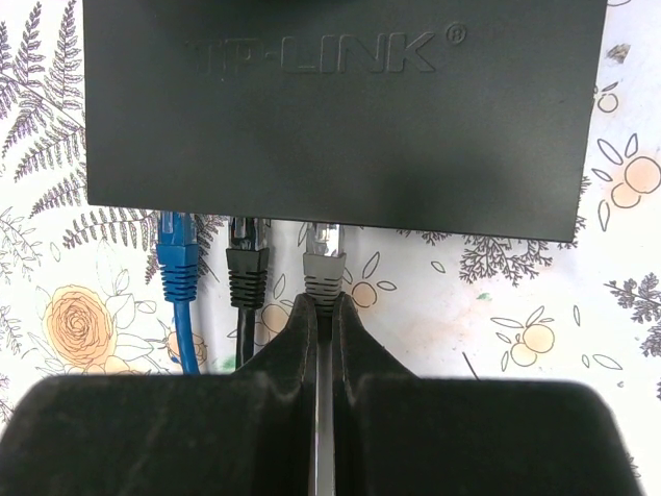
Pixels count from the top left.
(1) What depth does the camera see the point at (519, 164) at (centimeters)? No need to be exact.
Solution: Approximately 11 centimeters.
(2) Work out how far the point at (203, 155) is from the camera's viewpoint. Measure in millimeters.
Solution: Roughly 133 millimeters.
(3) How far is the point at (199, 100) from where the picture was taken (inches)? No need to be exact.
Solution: The depth is 5 inches.
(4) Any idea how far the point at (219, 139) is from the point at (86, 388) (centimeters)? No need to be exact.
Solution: Approximately 11 centimeters.
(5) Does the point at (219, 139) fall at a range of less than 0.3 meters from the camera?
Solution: Yep.
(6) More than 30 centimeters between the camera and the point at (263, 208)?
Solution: Nope.
